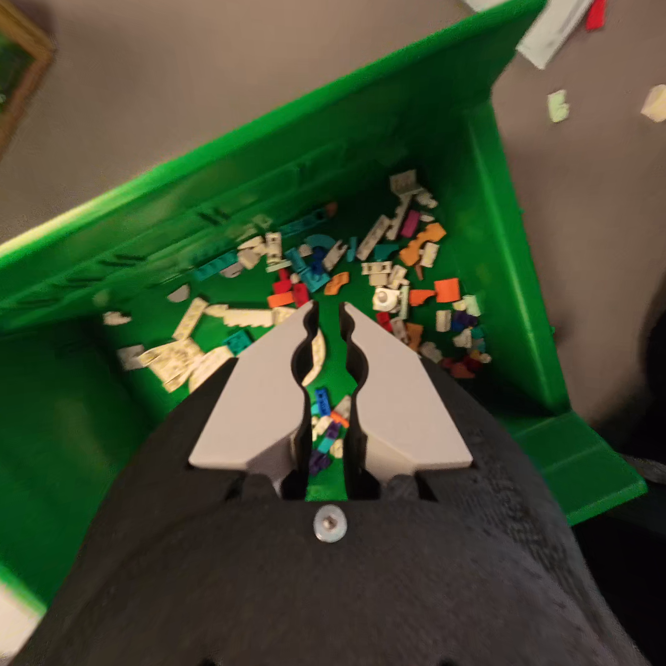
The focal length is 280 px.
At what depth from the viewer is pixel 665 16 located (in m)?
0.182

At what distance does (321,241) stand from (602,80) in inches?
8.52

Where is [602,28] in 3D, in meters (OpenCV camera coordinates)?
(0.173, -0.196, 0.180)

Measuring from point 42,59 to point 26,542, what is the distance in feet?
0.814

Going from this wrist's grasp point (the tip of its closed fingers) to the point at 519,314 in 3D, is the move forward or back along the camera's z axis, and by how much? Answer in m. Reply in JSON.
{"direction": "forward", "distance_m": 0.019}

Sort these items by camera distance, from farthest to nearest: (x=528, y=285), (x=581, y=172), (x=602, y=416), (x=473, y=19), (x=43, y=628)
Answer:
1. (x=602, y=416)
2. (x=581, y=172)
3. (x=528, y=285)
4. (x=473, y=19)
5. (x=43, y=628)

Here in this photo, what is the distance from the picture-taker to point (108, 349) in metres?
0.195

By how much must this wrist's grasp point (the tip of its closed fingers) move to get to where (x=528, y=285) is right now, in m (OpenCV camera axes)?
(0.113, -0.012, 0.010)

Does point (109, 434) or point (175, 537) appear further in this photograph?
point (109, 434)

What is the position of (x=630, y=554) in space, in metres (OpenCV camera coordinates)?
(0.256, 0.191, 0.241)

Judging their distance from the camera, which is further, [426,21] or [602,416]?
[602,416]

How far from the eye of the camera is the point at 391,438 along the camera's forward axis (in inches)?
2.71

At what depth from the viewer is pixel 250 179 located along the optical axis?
0.351ft

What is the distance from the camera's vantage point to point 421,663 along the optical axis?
0.120 ft

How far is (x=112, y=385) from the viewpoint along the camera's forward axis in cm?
19.4

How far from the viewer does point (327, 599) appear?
4.2cm

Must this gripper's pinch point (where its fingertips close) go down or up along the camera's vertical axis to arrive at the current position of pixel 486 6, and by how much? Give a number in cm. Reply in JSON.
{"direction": "up", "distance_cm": 18.3}

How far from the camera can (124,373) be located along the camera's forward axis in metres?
0.200

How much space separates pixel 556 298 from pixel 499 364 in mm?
71

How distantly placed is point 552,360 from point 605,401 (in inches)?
5.24

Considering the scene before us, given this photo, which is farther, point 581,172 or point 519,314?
point 581,172

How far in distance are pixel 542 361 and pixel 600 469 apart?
6.2cm

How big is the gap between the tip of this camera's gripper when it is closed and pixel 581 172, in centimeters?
21.0

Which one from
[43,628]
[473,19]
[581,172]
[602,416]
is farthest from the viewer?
[602,416]

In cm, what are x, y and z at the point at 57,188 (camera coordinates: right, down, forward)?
(-17.1, -9.0, 17.3)

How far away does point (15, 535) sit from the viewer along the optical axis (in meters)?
0.123

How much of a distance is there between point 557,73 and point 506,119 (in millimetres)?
42
